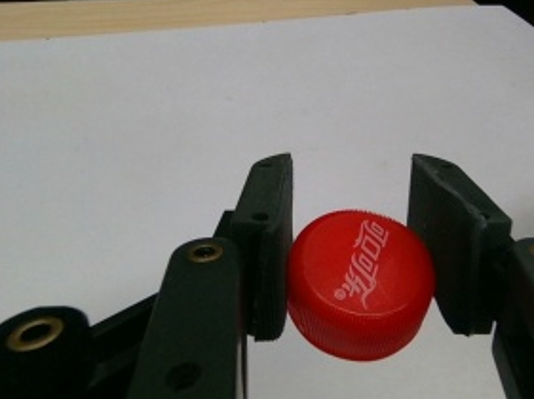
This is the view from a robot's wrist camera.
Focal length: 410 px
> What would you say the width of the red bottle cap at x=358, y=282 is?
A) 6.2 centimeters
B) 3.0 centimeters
B)
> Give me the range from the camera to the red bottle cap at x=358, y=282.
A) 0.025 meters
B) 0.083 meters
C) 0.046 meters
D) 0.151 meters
B)
